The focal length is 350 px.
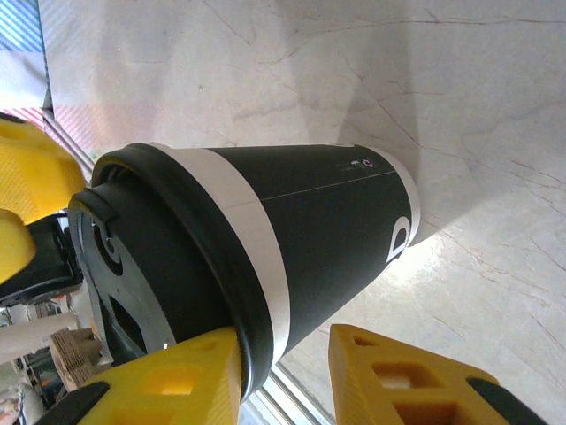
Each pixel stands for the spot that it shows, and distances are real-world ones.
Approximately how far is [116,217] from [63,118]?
53.3 cm

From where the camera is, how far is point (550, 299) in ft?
0.45

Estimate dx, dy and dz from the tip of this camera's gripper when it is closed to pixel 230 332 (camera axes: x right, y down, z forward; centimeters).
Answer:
(-1.3, -0.6, -0.8)

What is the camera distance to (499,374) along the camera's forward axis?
16.0 centimetres

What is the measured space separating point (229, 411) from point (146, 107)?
313 mm

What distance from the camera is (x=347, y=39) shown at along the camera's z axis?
0.17 metres

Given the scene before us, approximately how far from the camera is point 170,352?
0.07m

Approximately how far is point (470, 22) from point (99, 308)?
0.577ft

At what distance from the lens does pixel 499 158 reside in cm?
13.8

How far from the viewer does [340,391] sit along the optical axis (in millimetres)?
77

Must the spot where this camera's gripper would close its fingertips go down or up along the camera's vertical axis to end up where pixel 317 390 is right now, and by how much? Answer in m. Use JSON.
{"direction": "down", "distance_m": 0.097}

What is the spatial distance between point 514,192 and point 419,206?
3.8cm

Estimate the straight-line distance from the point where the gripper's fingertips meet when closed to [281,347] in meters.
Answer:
0.004

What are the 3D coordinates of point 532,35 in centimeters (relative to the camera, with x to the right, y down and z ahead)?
(8.9, -6.3, 12.1)

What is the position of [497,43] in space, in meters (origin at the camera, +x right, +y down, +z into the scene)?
(0.082, -0.063, 0.129)

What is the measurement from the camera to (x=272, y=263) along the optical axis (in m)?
0.09

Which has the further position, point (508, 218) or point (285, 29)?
point (285, 29)

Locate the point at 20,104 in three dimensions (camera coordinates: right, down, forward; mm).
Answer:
(-417, -177, 556)

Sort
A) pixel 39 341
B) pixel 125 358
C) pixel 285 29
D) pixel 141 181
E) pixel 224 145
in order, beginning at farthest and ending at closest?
pixel 39 341
pixel 224 145
pixel 285 29
pixel 125 358
pixel 141 181

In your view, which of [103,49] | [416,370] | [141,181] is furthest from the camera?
[103,49]

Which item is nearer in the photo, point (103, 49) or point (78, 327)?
point (103, 49)

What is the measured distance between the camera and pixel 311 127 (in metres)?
0.20

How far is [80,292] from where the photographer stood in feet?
2.35

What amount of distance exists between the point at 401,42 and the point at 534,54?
5.1 cm

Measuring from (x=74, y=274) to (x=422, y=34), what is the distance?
1.260ft

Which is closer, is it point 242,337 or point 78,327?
point 242,337

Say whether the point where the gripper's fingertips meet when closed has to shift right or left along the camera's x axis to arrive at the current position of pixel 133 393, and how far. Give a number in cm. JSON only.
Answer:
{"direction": "left", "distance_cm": 2.7}
